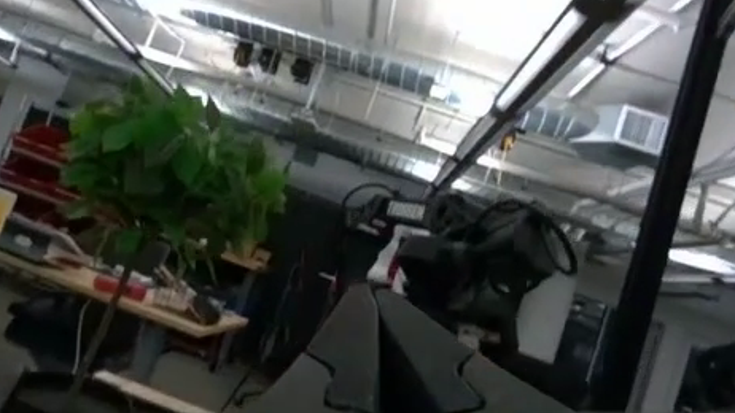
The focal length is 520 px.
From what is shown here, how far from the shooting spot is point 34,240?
2353mm

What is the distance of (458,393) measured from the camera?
0.063 m

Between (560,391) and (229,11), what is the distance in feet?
12.129

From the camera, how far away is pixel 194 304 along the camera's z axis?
238.2cm

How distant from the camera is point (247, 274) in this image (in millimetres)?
5227

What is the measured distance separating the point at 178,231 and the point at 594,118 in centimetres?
392.9

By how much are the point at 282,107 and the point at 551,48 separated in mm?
3331

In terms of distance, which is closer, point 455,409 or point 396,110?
point 455,409

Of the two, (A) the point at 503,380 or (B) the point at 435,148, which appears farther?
(B) the point at 435,148

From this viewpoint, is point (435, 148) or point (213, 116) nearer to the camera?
point (213, 116)

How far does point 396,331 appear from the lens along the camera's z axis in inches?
3.31

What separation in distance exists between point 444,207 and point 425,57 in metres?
3.878

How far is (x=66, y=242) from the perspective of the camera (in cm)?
246.4

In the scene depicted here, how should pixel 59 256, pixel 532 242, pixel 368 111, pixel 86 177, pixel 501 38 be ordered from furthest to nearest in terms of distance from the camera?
pixel 368 111, pixel 501 38, pixel 59 256, pixel 532 242, pixel 86 177

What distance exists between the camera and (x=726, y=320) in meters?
5.123

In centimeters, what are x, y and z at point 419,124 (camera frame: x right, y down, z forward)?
(49.8, -80.6, 519.5)

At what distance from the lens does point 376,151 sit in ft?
17.557

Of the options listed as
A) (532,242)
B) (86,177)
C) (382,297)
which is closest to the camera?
(382,297)

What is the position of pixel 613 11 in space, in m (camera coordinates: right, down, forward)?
(0.932, -0.742, 2.062)

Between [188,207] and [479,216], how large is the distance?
0.330m

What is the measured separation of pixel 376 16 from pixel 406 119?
133.7cm

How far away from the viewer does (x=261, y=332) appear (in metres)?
5.118

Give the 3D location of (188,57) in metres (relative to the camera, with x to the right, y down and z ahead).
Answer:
(-1.794, -1.485, 5.070)
